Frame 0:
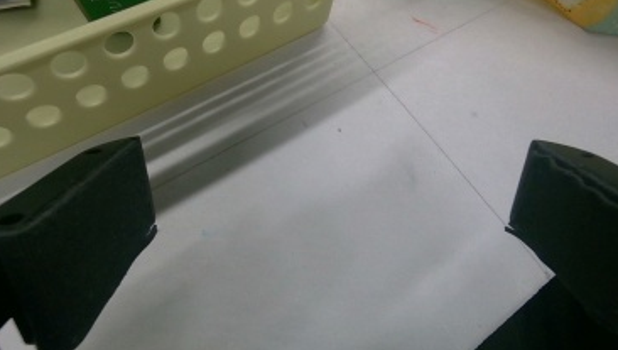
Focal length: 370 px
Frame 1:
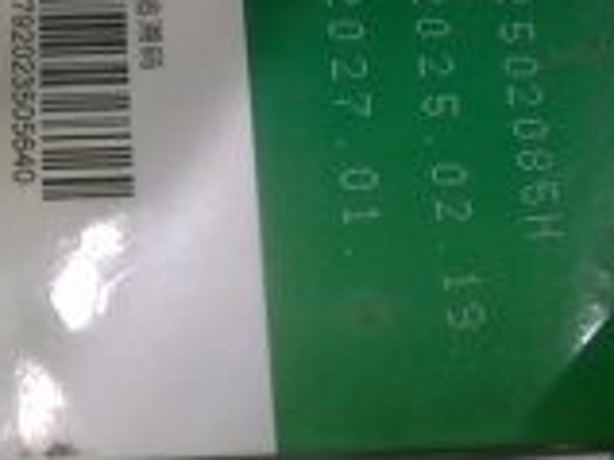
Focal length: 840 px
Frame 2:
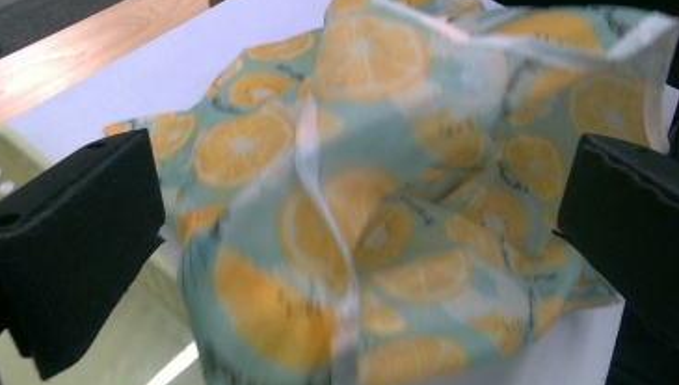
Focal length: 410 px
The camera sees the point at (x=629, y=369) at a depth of 12 inches.
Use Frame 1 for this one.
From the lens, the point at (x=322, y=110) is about 3 inches away.
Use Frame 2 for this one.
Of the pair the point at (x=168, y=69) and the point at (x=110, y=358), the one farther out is the point at (x=168, y=69).
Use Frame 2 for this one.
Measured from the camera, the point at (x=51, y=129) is 13 inches away.
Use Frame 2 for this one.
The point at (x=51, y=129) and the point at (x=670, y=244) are 16 inches apart.
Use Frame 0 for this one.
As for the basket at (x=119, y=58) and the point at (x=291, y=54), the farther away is the point at (x=291, y=54).
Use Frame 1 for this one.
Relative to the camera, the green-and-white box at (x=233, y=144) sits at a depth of 3 inches.
